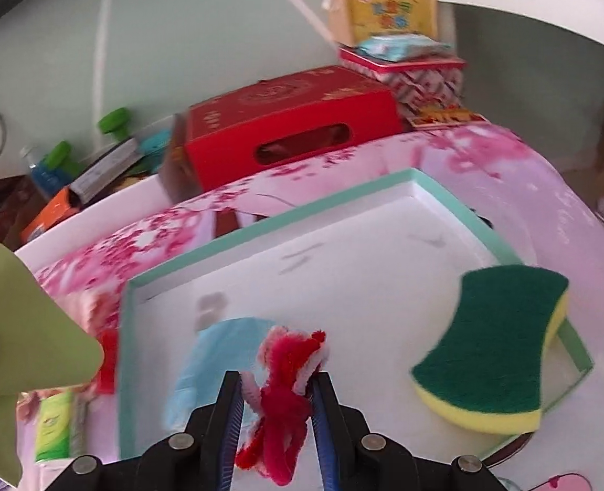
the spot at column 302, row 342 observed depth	11.2 centimeters
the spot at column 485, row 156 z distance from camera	32.9 centimeters
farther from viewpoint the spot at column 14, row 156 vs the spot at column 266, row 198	The spot at column 14, row 156
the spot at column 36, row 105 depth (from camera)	48.1 centimeters
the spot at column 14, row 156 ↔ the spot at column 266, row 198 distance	67.8 centimeters
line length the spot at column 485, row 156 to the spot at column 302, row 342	34.0 centimeters
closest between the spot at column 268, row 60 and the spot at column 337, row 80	The spot at column 337, row 80
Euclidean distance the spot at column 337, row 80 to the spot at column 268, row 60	18.0 centimeters
